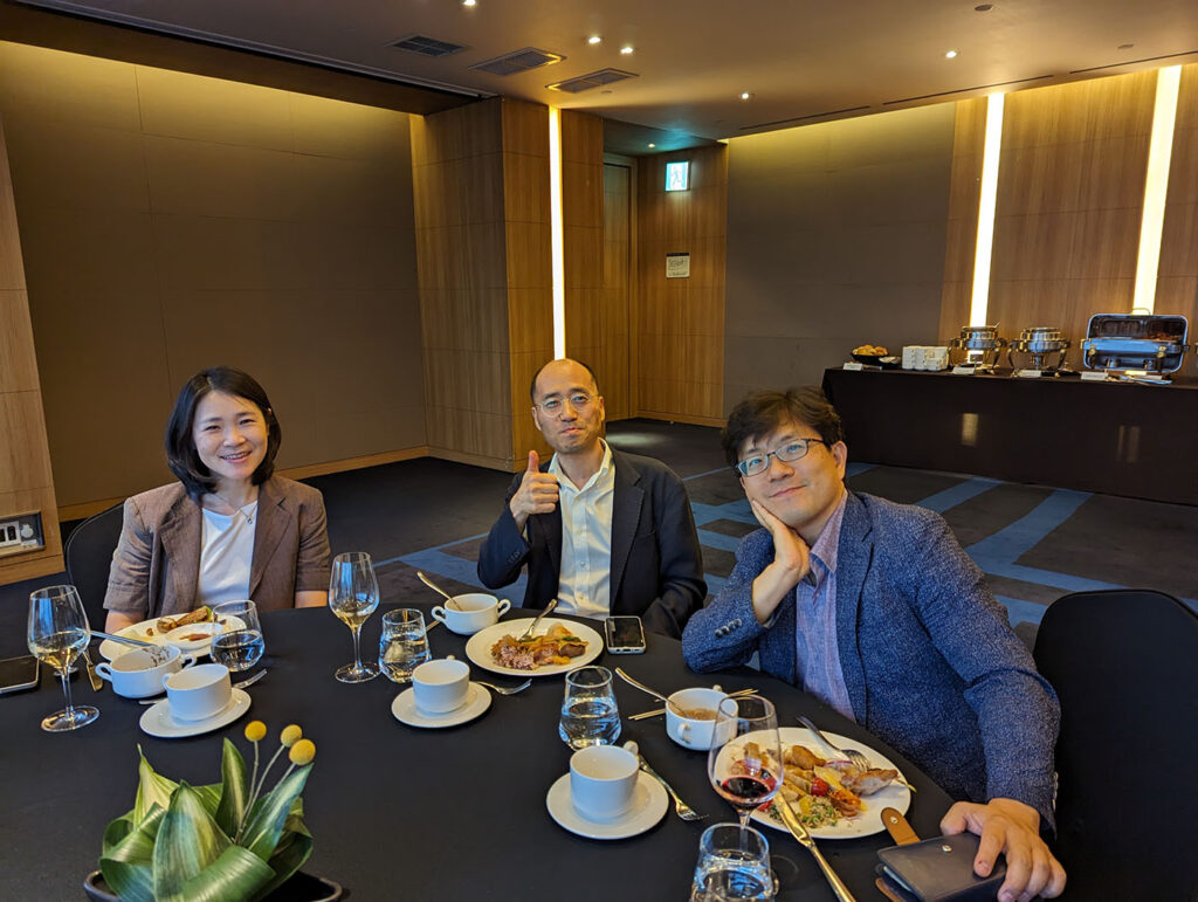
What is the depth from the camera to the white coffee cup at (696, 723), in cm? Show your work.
Edges: (696, 687), (696, 751)
Physical size across the view ≈ 10.9 cm
Size in the image = 751 - 687 = 64 px
Focal length ≈ 730 px
Distance = focal length × physical size / size in the image = 730 × 10.9 / 64 = 124.3 cm
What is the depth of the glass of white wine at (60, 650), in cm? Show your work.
Edges: (52, 585), (71, 731)
Physical size across the view ≈ 27.8 cm
Size in the image = √((71 - 52)² + (731 - 585)²) = 147 px
Distance = focal length × physical size / size in the image = 730 × 27.8 / 147 = 138.1 cm
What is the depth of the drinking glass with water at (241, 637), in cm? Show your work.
Edges: (237, 600), (237, 674)
Physical size across the view ≈ 15.9 cm
Size in the image = 674 - 600 = 74 px
Distance = focal length × physical size / size in the image = 730 × 15.9 / 74 = 156.9 cm
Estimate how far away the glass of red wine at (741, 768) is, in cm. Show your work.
Edges: (744, 694), (744, 826)
Physical size across the view ≈ 17.5 cm
Size in the image = 826 - 694 = 132 px
Distance = focal length × physical size / size in the image = 730 × 17.5 / 132 = 96.8 cm
